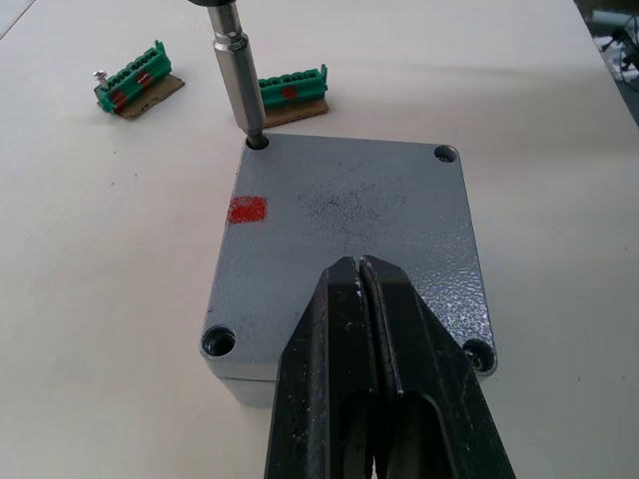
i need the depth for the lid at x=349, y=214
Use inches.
4.4 inches
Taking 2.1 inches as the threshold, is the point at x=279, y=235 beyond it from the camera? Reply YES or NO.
YES
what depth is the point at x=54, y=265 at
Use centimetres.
15.3 centimetres
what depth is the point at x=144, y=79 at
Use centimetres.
20.3 centimetres
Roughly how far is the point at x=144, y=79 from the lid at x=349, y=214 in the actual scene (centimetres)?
15.5 centimetres
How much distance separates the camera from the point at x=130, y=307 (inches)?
5.7 inches
